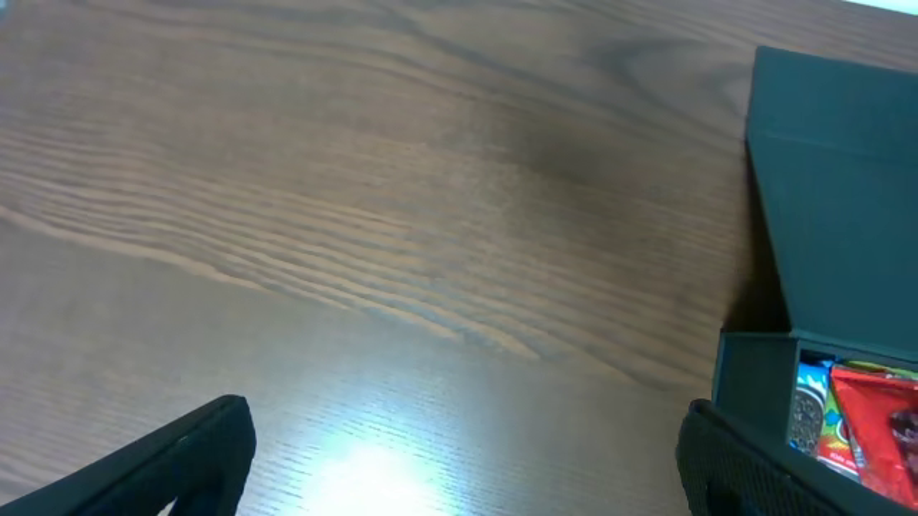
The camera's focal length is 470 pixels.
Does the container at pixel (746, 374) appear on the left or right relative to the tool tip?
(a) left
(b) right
b
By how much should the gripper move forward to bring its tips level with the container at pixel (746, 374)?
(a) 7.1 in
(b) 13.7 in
a
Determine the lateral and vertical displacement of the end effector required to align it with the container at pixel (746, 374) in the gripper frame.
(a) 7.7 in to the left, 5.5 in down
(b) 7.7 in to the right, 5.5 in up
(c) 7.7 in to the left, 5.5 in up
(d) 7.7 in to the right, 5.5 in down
d
